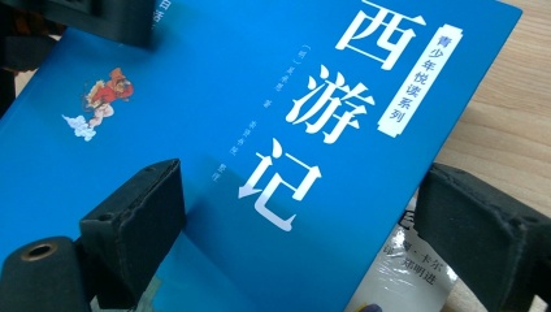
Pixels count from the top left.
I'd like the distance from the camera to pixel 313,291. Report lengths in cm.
8.3 cm
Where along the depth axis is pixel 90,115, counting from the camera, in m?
0.125 m
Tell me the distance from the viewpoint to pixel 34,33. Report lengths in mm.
149 mm
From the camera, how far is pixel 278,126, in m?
0.104 m
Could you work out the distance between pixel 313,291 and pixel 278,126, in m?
0.056 m
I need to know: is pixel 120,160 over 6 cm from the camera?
yep
